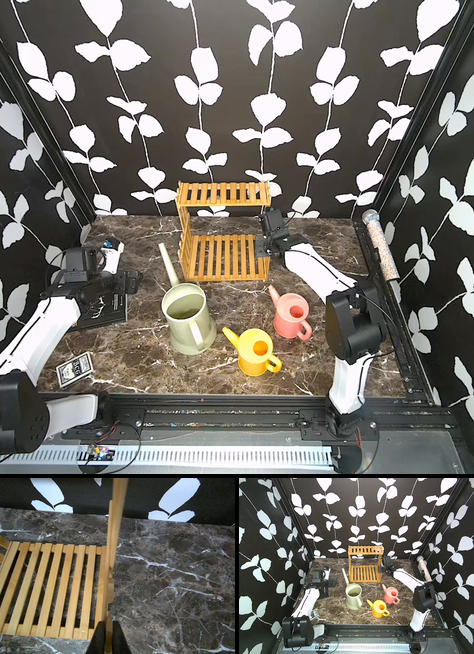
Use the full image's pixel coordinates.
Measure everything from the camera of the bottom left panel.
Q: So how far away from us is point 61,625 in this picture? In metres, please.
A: Close to 0.212 m.
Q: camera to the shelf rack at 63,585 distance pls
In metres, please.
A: I'd say 0.228 m.
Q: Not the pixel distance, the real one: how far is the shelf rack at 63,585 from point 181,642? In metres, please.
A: ~0.299 m
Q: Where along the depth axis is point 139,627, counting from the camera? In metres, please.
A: Looks like 0.235 m.
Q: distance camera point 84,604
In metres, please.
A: Its depth is about 0.220 m.
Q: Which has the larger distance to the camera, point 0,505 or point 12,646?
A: Point 0,505 is the farther one.
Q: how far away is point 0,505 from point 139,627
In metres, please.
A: ~0.579 m
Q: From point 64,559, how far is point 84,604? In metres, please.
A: ~0.129 m
